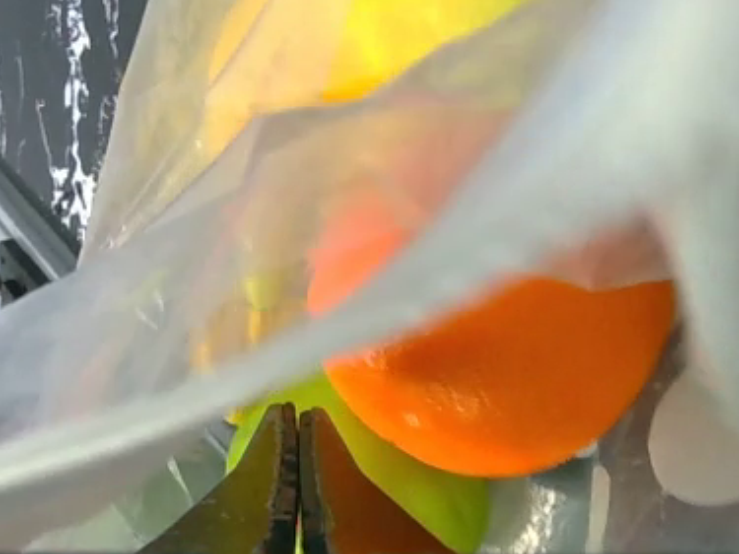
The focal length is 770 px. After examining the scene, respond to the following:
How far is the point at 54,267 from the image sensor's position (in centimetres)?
47.5

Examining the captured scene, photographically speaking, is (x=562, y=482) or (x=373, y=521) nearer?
(x=373, y=521)

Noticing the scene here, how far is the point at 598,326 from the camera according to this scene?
0.152 m

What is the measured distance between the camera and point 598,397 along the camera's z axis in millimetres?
152

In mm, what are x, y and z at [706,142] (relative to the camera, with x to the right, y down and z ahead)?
(66, -26, 159)

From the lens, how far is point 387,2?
171 mm

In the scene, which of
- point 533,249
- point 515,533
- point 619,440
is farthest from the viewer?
point 515,533

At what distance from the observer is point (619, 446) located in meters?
0.201

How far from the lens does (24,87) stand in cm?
46.2

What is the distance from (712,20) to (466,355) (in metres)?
0.083

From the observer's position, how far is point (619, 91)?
15.6 centimetres

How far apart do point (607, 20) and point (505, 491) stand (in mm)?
135

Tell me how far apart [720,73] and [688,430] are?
78 millimetres

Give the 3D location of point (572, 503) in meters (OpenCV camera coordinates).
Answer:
(0.056, 0.063, 0.216)

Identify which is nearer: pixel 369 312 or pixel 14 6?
pixel 369 312

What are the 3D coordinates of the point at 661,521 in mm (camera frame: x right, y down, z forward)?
(73, 62, 197)

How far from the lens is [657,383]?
18.4cm

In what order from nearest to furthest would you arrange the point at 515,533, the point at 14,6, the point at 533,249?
the point at 533,249
the point at 515,533
the point at 14,6

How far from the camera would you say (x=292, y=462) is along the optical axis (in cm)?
11.1

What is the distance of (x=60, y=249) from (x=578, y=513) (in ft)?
1.213

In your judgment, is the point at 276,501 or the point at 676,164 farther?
the point at 676,164

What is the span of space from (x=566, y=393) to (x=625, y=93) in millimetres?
59

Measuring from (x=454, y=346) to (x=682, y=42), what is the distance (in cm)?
7.5
